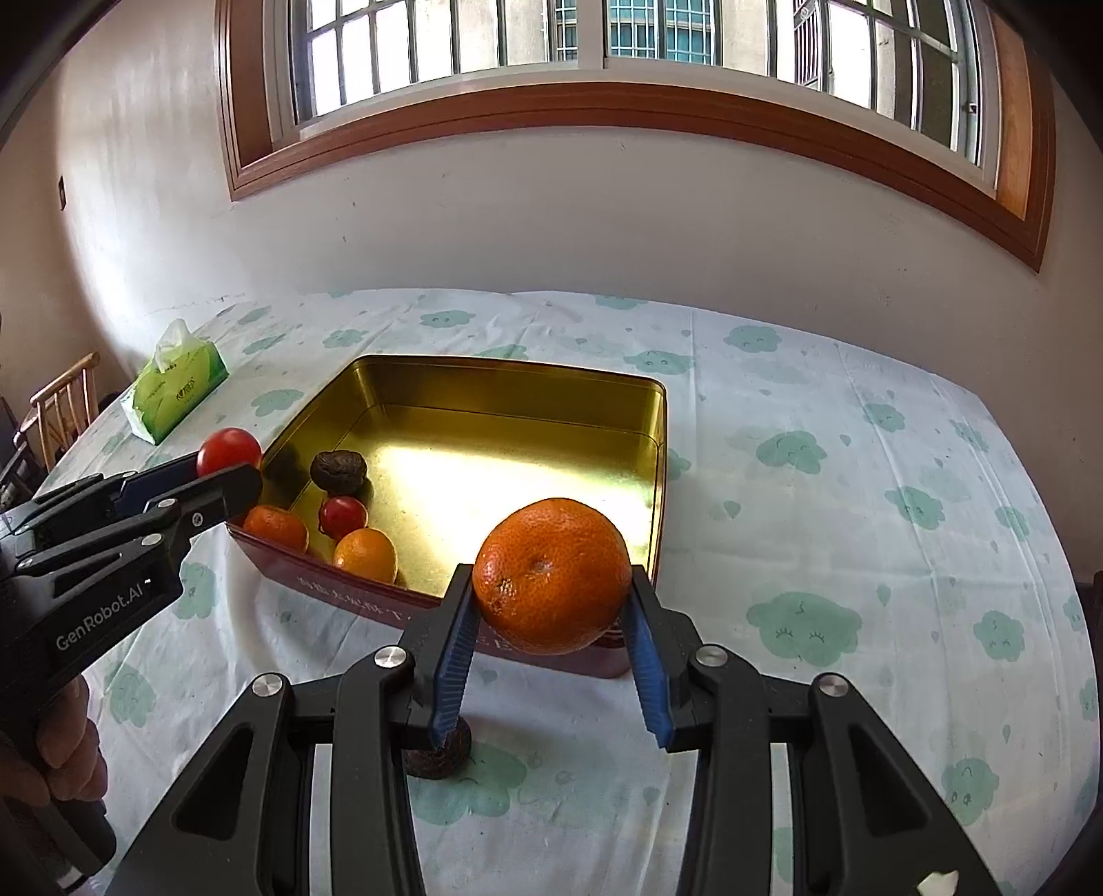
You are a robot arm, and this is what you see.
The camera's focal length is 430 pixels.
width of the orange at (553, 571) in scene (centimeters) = 4
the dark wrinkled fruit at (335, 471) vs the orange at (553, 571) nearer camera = orange
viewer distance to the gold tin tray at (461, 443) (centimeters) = 30
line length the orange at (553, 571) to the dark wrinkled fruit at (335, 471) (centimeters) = 20
